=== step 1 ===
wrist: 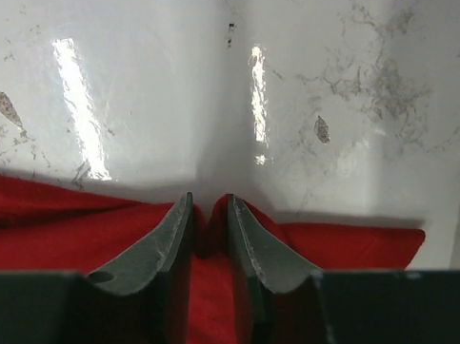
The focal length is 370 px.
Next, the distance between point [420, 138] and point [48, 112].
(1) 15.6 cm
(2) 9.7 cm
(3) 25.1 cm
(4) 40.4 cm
(1) 15.6 cm
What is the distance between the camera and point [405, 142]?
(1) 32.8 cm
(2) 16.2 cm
(2) 16.2 cm
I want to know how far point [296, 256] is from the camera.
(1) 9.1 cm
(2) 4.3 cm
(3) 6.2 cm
(1) 9.1 cm
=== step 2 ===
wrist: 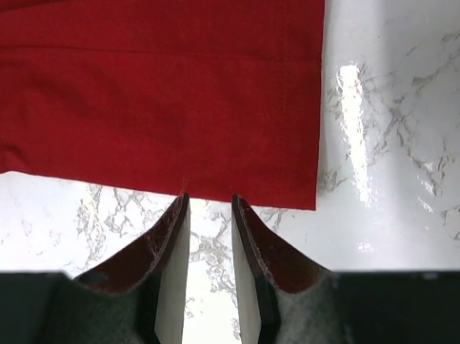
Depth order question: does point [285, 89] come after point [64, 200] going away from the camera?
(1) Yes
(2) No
(2) No
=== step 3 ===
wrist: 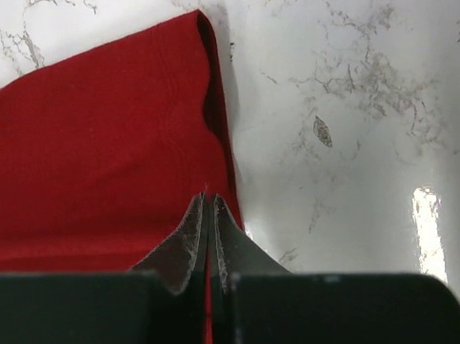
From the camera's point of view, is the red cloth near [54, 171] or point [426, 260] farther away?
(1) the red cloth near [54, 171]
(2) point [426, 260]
(1) the red cloth near [54, 171]
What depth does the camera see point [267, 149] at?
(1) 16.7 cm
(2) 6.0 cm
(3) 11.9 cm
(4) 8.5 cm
(1) 16.7 cm
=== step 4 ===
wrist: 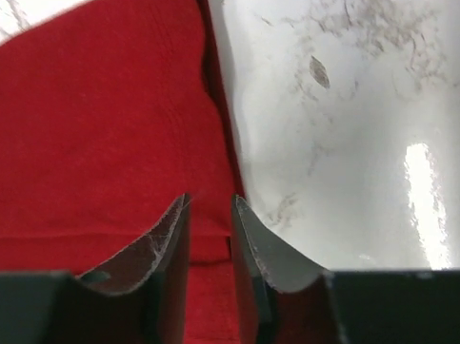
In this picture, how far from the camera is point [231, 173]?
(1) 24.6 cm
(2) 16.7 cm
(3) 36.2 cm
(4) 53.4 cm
(2) 16.7 cm
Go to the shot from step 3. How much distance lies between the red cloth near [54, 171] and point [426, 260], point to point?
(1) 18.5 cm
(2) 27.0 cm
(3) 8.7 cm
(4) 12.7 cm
(1) 18.5 cm
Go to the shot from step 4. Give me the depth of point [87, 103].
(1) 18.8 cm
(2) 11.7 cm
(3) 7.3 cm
(1) 18.8 cm
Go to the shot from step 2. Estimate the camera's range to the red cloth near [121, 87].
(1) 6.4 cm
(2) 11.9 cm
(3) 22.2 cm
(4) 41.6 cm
(3) 22.2 cm
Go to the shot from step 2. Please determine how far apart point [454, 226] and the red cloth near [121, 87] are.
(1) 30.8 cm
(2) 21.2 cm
(2) 21.2 cm
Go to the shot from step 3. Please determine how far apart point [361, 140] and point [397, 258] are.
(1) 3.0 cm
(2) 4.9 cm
(2) 4.9 cm
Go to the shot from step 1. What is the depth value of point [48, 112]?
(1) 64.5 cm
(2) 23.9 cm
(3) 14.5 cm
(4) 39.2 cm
(3) 14.5 cm
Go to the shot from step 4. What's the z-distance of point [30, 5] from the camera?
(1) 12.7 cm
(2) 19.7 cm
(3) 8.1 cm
(2) 19.7 cm
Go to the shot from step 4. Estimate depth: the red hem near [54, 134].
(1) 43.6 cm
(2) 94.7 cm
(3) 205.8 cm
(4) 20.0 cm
(4) 20.0 cm
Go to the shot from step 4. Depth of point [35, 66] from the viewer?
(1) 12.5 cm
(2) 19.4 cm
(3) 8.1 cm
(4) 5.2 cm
(2) 19.4 cm
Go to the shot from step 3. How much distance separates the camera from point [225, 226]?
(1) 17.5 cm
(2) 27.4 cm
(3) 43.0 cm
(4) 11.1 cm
(4) 11.1 cm
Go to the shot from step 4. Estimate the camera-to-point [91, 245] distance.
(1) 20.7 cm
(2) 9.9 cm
(1) 20.7 cm
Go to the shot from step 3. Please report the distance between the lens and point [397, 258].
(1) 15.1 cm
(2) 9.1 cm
(1) 15.1 cm
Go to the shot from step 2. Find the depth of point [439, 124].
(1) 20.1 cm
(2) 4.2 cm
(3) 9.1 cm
(1) 20.1 cm
